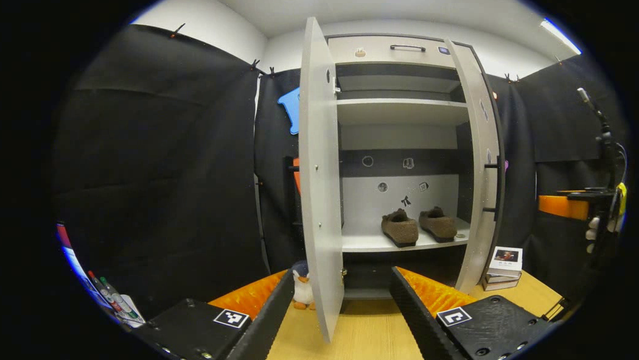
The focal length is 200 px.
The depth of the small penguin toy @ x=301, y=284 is 0.594m.
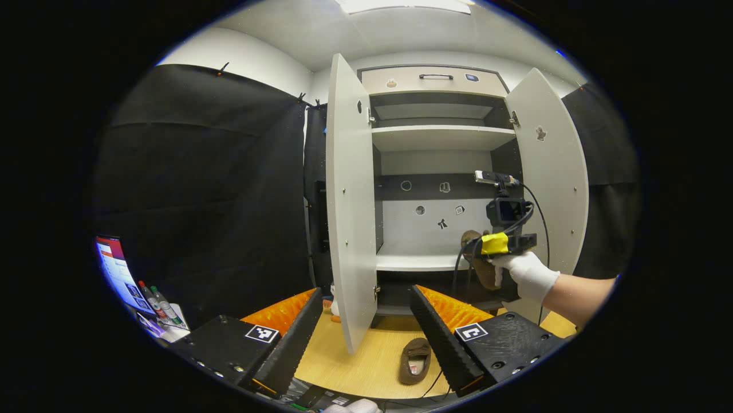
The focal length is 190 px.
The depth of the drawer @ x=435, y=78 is 0.433m.
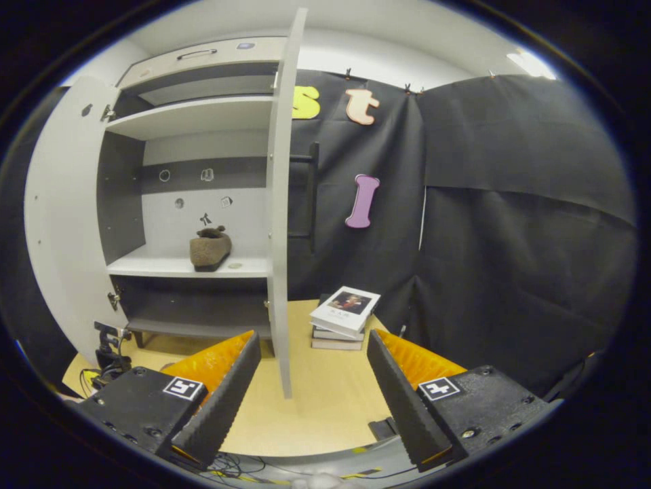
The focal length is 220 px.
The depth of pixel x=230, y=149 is 0.609m.
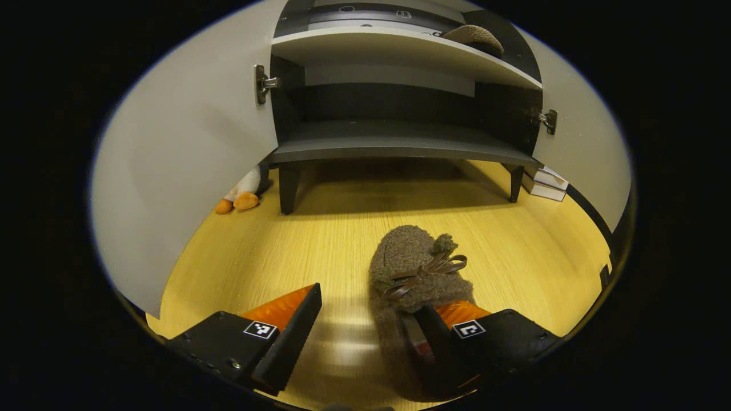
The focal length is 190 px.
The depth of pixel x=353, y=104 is 0.360m.
